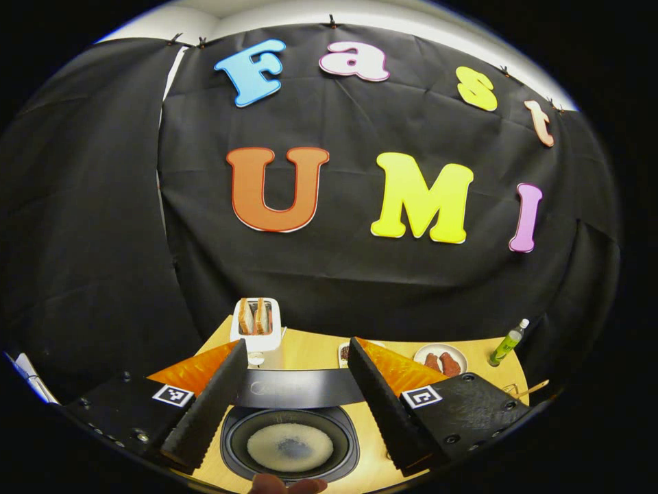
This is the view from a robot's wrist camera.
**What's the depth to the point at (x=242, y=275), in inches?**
It's roughly 27.3 in from the lens.

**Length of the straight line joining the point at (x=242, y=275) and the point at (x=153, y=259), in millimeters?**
Approximately 342 mm.

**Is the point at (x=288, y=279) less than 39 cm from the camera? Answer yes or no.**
no

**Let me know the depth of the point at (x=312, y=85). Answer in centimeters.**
Depth: 50.4 cm.

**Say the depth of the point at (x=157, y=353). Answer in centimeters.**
Approximately 58.0 cm.

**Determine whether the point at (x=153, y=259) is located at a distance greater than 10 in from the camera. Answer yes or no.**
yes

